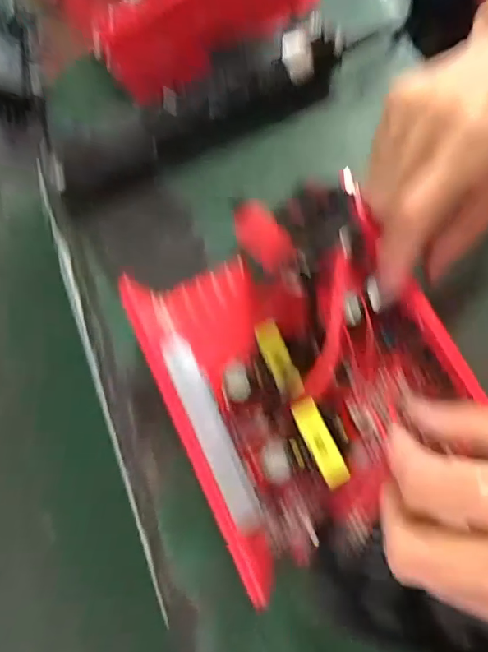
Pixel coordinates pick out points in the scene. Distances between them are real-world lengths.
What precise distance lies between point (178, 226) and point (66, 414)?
0.587 feet

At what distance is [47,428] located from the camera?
0.40 m

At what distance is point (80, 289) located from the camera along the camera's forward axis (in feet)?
1.06

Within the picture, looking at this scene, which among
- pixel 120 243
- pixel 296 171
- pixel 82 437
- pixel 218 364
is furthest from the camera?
pixel 82 437

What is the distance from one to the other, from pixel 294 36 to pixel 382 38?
0.230ft

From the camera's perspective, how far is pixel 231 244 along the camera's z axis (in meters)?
0.31

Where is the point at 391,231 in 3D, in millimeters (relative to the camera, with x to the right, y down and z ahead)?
(72, -46, 211)

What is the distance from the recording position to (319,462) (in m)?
0.23

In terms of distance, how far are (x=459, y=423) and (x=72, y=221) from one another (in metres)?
0.26

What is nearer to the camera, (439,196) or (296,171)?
(439,196)

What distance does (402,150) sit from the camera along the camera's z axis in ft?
0.69

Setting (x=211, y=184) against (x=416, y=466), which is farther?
(x=211, y=184)

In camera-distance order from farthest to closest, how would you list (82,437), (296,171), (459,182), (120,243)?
(82,437)
(296,171)
(120,243)
(459,182)

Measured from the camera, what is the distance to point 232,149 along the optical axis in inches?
13.05

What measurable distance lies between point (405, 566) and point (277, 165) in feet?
0.92

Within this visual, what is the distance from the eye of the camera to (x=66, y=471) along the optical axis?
1.280 feet

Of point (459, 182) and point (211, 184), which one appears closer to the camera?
point (459, 182)

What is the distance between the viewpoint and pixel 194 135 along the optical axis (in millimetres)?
322

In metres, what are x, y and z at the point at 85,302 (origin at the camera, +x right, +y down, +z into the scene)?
(-0.096, -0.016, 0.322)

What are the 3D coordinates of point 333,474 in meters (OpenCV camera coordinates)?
(0.046, 0.072, 0.226)

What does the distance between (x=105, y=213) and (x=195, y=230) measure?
5.7 centimetres

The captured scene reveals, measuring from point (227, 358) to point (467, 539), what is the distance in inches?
5.55

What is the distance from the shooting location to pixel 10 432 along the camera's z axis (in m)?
0.39
